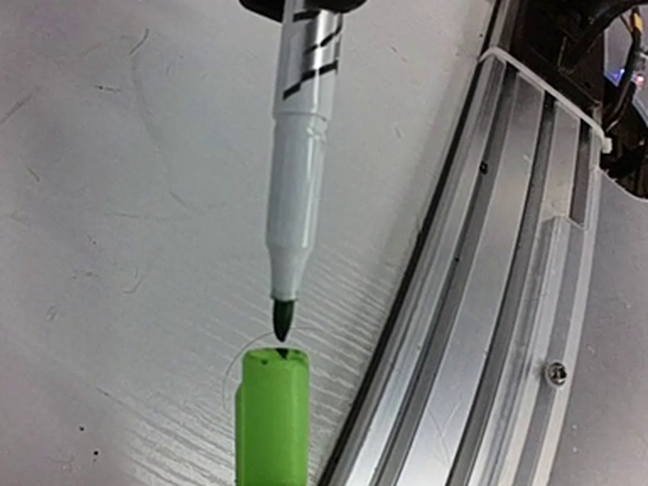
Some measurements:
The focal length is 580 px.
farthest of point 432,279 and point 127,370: point 432,279
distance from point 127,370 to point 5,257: 5.7 cm
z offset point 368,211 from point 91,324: 6.4 cm
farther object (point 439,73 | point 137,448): point 439,73
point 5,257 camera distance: 17.4 cm
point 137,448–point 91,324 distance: 4.4 cm
